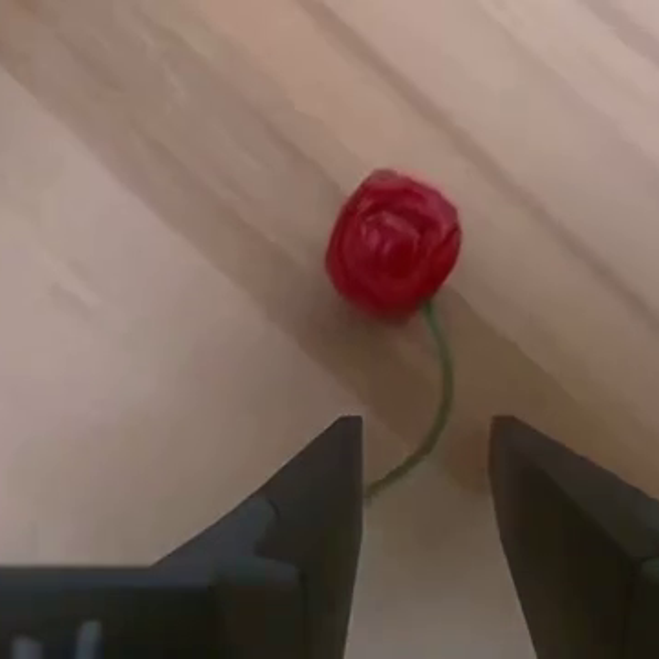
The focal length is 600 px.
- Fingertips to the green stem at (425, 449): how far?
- about 0.007 meters
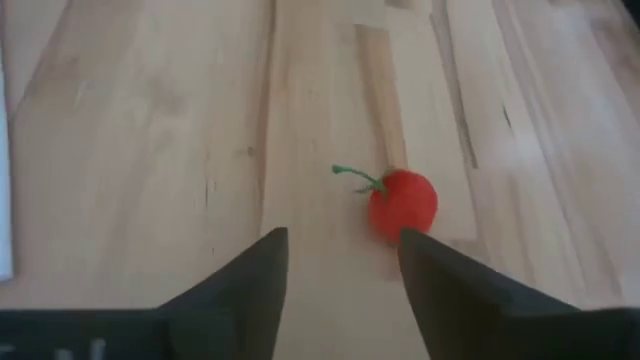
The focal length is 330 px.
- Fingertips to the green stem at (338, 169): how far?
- about 0.096 meters
